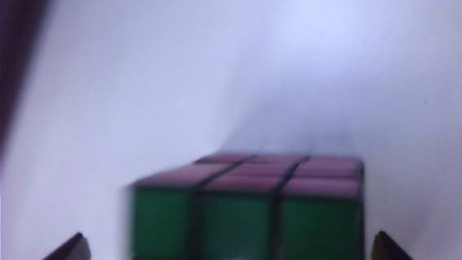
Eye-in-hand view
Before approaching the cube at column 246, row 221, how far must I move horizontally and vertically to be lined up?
right 0.5 centimeters and up 1.5 centimeters
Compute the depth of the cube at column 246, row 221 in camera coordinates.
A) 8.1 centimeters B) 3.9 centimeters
A
